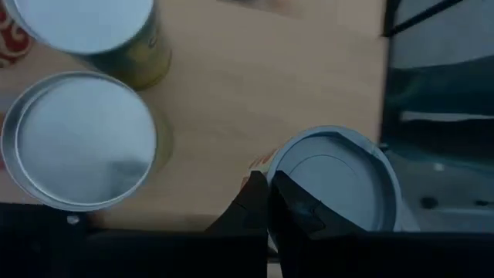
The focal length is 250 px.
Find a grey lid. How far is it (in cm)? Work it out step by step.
Pixel: (329, 158)
Edges: (287, 143), (401, 200)
Size in the image = sqrt((401 - 287)^2 + (200 - 143)^2) = 127 px
Actual size ≈ 6.3 cm
Distance from the camera = focal length * actual size / size in the image = 250 * 6.3 / 127 = 12.4 cm
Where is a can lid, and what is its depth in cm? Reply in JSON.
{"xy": [88, 26], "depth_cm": 11.9}
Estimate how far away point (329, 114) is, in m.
0.260
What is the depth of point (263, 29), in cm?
24.2
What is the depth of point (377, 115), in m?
0.275
